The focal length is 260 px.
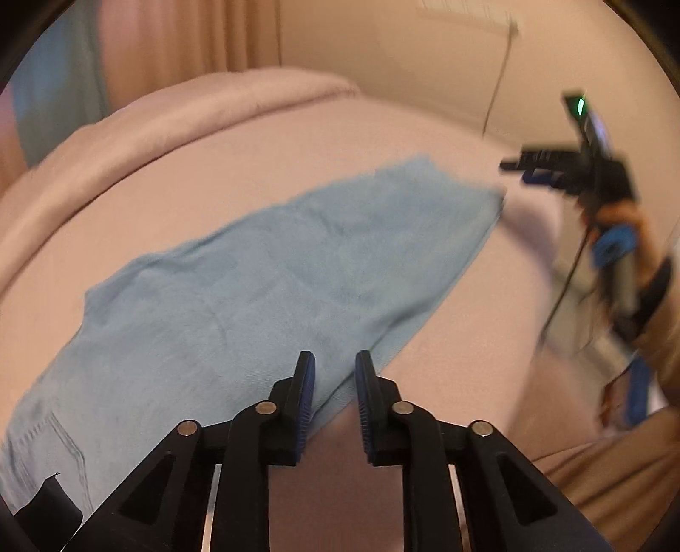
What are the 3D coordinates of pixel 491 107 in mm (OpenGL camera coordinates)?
(467, 555, -559)

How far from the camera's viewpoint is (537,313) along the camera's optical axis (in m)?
0.188

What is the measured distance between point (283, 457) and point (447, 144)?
19.13 inches

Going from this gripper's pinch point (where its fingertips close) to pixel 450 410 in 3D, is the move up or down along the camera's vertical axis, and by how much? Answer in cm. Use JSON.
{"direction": "down", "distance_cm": 4.2}

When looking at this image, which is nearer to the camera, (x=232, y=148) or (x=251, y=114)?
(x=232, y=148)

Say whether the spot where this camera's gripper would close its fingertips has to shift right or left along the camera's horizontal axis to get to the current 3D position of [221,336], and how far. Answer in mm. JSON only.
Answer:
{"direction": "left", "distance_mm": 79}

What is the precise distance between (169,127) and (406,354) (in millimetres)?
551

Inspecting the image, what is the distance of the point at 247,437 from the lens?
0.064 meters

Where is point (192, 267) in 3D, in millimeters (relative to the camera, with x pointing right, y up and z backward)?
(-122, 17, -192)

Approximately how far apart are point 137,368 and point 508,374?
26.8 cm

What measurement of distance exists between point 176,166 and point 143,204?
0.101m

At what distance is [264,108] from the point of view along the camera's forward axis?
471 mm

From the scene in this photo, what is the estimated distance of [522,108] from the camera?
1.652 ft

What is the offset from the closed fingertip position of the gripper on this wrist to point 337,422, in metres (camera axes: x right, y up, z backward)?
(-0.001, -0.043, -0.008)

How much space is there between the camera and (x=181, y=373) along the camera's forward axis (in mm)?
142

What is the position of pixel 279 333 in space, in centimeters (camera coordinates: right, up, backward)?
(-3.9, -3.0, -16.6)

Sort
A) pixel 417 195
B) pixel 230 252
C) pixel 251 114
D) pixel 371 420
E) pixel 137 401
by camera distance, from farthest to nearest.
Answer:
pixel 251 114 > pixel 417 195 > pixel 230 252 > pixel 137 401 > pixel 371 420

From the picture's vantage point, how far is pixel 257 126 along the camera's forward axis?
41.6 cm

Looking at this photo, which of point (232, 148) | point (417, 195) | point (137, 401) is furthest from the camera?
point (232, 148)

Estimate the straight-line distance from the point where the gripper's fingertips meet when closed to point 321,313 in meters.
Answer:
0.050

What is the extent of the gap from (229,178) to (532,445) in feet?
1.346

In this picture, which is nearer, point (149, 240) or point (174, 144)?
point (149, 240)

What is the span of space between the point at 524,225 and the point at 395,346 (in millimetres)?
239

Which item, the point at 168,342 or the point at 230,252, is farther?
the point at 230,252

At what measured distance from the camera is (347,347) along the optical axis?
0.159m

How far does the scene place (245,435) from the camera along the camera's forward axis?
6.4 centimetres

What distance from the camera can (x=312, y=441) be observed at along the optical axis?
0.428 feet
